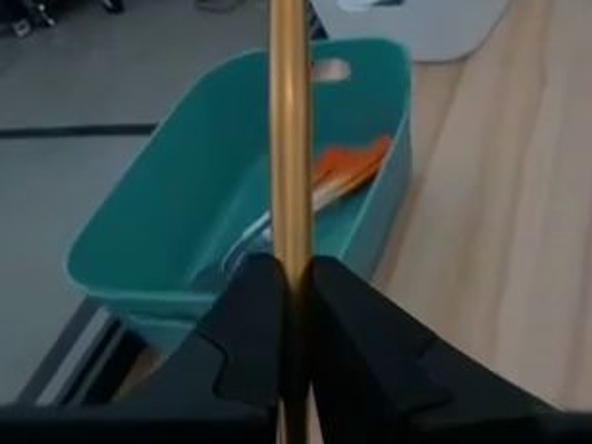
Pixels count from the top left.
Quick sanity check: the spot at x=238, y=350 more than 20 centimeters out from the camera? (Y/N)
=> N
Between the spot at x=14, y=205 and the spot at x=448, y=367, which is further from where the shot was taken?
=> the spot at x=14, y=205
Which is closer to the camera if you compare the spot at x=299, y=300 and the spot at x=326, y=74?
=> the spot at x=299, y=300
